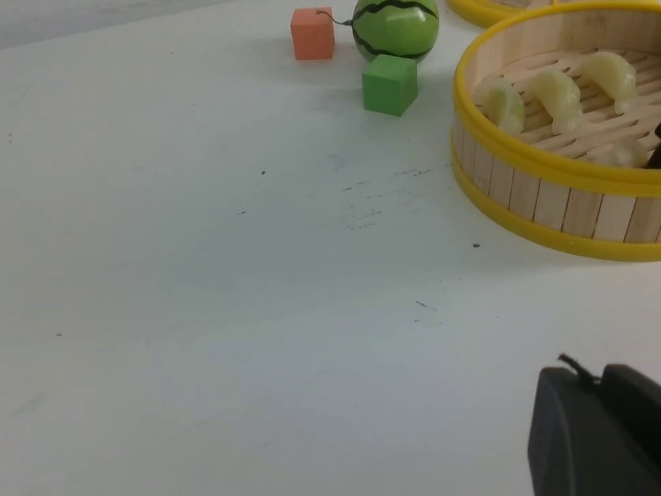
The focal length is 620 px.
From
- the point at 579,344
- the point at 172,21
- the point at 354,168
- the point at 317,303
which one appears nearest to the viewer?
the point at 579,344

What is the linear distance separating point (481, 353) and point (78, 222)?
0.31m

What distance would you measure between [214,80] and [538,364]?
0.41 m

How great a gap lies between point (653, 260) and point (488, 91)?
0.16 meters

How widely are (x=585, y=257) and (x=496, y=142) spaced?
3.64 inches

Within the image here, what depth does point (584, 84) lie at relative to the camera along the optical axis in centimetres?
47.2

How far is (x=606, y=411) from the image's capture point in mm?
97

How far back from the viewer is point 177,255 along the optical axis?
430 millimetres

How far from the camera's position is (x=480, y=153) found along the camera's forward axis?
405mm

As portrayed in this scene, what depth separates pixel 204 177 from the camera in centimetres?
49.1

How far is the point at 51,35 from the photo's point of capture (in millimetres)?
719

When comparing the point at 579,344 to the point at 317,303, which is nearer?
the point at 579,344

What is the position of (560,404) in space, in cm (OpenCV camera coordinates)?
(3.7, 2.6, 10.1)

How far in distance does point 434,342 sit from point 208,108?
0.32m

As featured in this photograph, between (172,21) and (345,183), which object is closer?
(345,183)

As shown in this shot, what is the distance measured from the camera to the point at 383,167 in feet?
1.56

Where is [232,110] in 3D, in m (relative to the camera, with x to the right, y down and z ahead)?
(-0.087, -0.122, 0.556)

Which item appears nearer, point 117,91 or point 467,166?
point 467,166

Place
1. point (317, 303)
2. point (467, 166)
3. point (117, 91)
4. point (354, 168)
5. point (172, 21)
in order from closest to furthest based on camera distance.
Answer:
point (317, 303)
point (467, 166)
point (354, 168)
point (117, 91)
point (172, 21)

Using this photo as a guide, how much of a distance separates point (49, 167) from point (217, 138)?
14.0 centimetres

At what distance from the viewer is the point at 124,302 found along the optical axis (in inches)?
15.90

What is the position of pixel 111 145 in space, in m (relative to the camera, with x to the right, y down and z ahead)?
(-0.187, -0.088, 0.536)

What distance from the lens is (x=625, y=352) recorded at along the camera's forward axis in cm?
33.9
